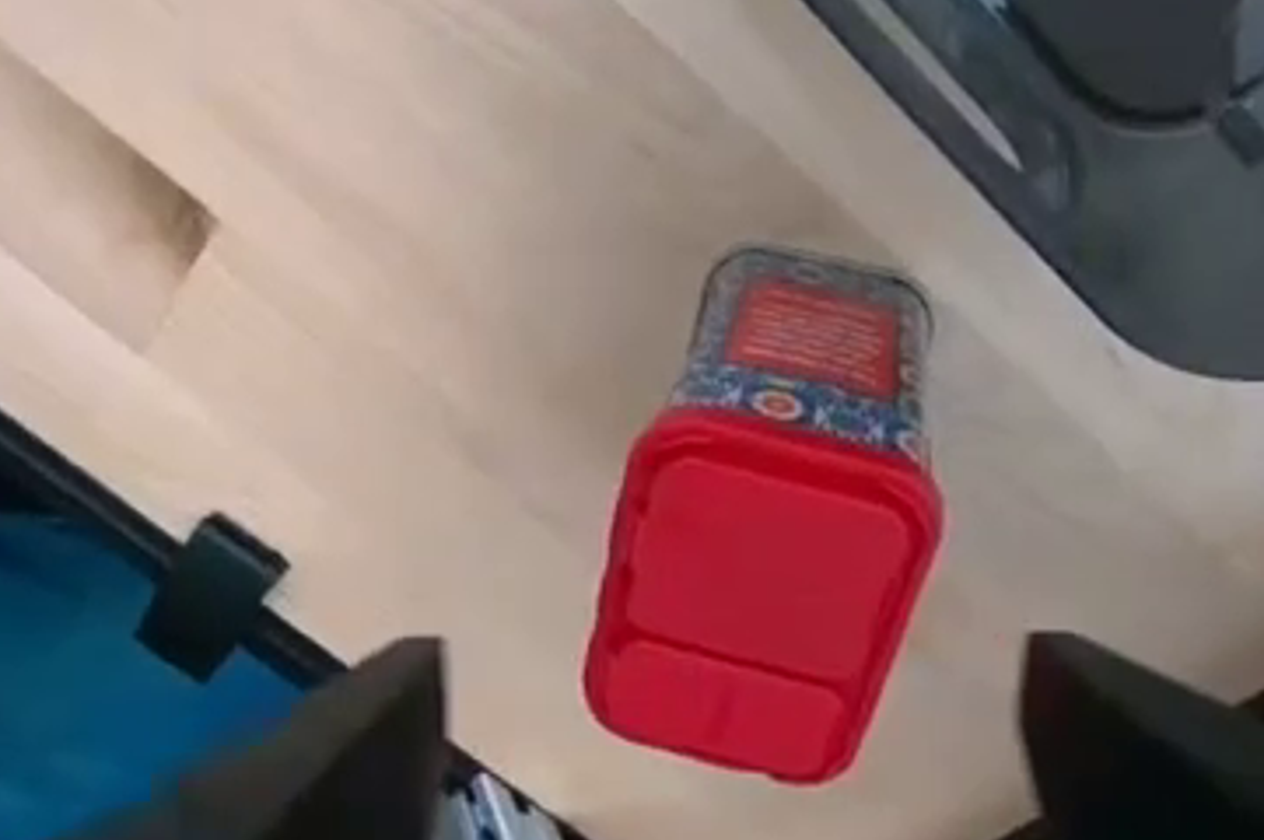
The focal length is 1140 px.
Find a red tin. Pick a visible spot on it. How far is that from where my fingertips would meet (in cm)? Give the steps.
Where the fingertips would meet: pixel (743, 681), depth ≈ 10.9 cm
Red tin: pixel (758, 561), depth ≈ 17.1 cm
Ahead = object depth - fingertip depth = 17.1 - 10.9 = 6.2 cm
Right of the fingertips ≈ 0.8 cm
Down from the fingertips ≈ -0.7 cm
Distance = sqrt(ahead^2 + right^2 + down^2) = sqrt(6.2^2 + 0.8^2 + (-0.7)^2) = 6.3 cm
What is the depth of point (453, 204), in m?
0.239
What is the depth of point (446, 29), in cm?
22.0
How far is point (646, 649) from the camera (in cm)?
18.4
